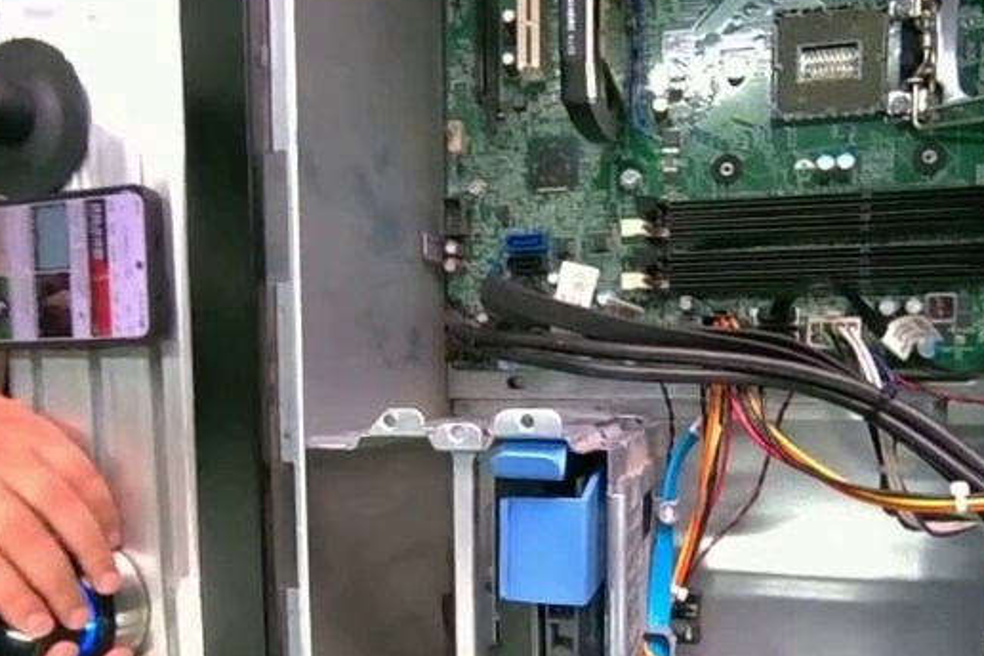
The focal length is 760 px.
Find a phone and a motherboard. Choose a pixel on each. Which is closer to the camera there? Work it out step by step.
Phone: at (63, 267), depth: about 38.8 cm
Motherboard: at (687, 147), depth: about 30.4 cm
Depths: 30.4 < 38.8
Answer: motherboard
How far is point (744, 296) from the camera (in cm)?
30.0
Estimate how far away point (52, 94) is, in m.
0.39
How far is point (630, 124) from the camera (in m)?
0.30
